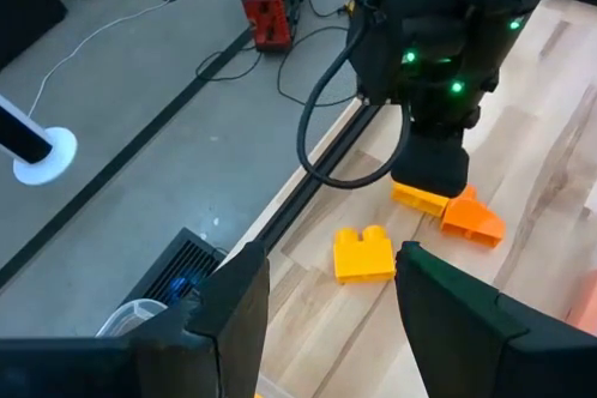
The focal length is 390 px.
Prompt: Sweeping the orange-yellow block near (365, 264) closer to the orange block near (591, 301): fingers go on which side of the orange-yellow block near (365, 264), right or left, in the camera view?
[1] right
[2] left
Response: 2

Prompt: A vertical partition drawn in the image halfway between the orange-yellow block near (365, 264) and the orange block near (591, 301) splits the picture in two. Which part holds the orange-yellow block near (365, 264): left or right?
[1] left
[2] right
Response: 1

